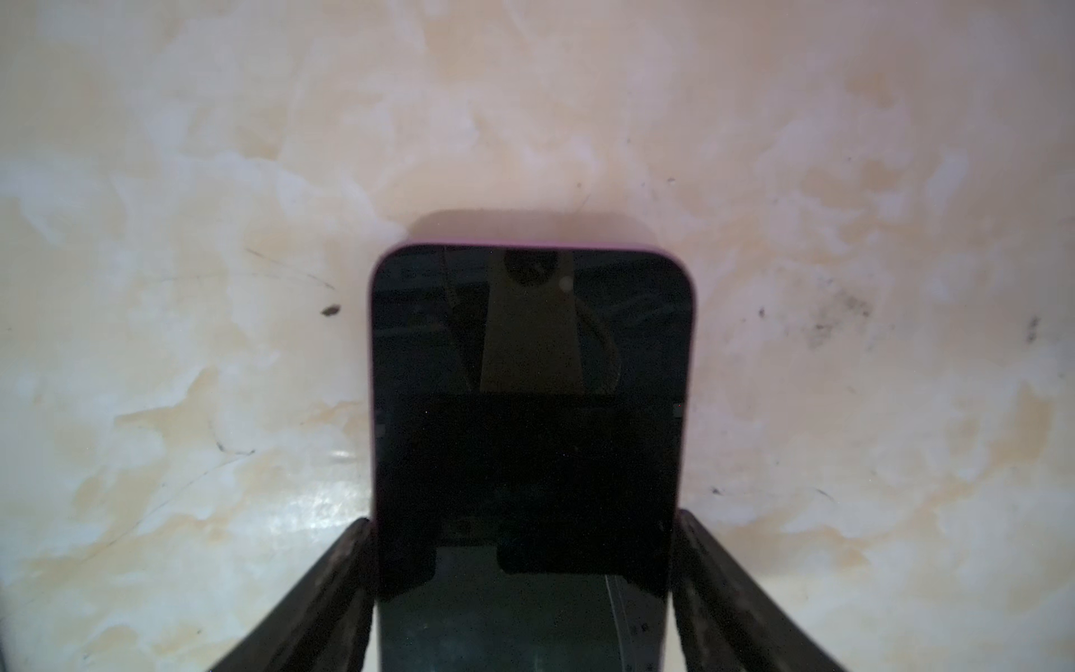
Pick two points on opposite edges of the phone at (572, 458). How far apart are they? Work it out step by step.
Real size ≈ 6.9 cm
Edge pixels: (374, 458), (679, 458)
Size in the image = 679 − 374 = 305 px
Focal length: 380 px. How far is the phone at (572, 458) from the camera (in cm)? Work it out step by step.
Distance = focal length × real size / size in the image = 380 × 6.9 / 305 = 8.6 cm
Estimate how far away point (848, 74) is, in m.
0.085
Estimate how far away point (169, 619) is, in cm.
9.9
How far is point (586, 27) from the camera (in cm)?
8.3
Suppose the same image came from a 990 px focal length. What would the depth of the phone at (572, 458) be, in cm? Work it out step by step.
Distance = focal length × real size / size in the image = 990 × 6.9 / 305 = 22.4 cm
